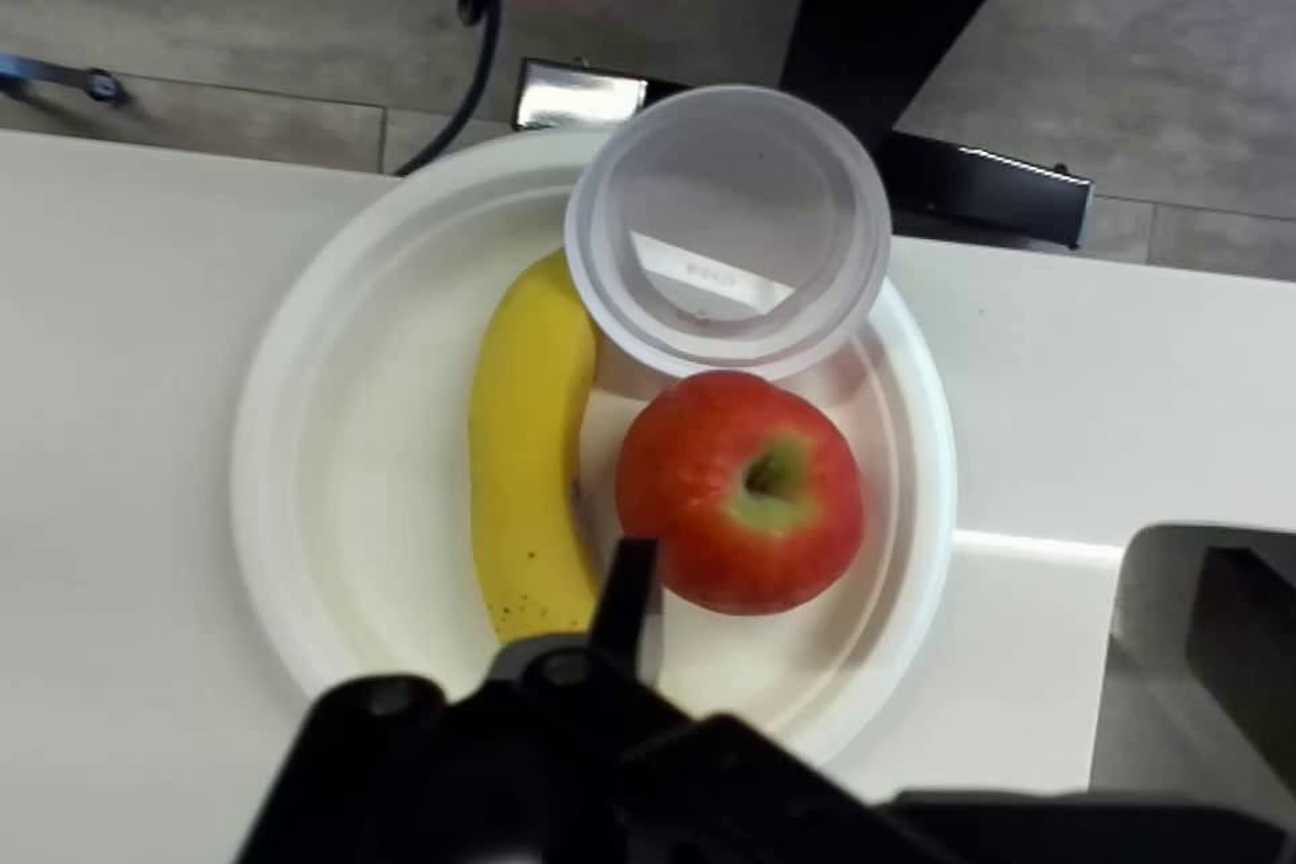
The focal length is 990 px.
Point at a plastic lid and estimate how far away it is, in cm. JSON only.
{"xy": [727, 219], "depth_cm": 29.9}
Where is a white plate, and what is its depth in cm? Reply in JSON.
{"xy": [351, 421], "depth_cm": 32.0}
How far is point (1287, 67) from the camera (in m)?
1.12
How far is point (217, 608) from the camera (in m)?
0.33
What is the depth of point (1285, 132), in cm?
112.3
